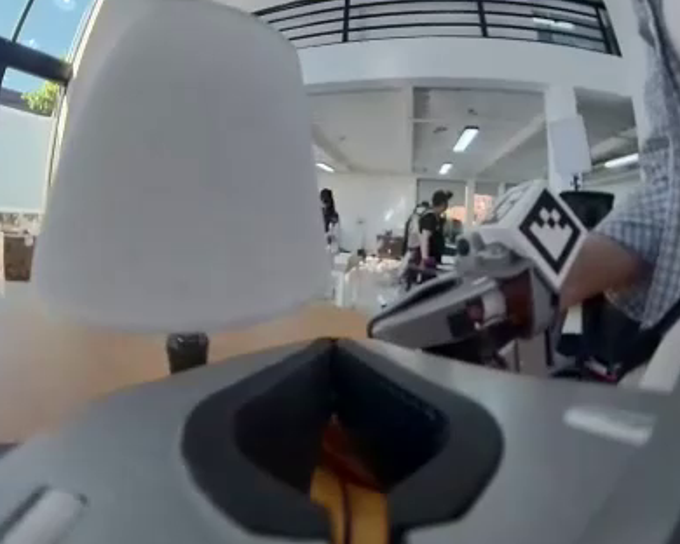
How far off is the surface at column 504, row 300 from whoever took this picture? 0.21 m
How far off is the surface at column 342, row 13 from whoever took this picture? 1.98 m
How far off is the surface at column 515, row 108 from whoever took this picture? 2.53 m
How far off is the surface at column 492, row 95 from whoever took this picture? 2.33 m
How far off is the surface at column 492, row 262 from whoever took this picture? 0.21 m
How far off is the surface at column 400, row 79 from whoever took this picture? 2.00 m
